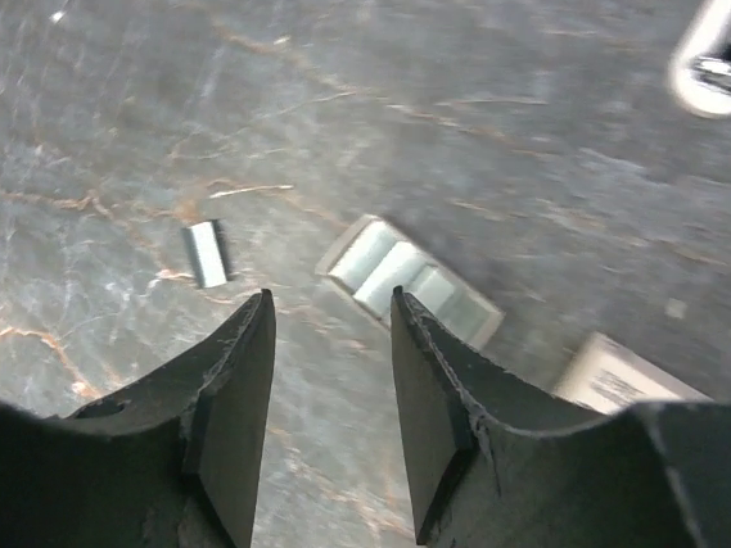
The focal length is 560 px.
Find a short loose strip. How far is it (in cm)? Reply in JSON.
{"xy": [207, 253], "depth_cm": 22.3}
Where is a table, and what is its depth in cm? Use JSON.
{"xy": [54, 86], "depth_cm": 24.0}
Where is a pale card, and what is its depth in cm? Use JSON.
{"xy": [619, 375], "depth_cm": 17.3}
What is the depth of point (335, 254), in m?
0.210
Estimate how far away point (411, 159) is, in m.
0.202
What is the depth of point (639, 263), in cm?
18.4
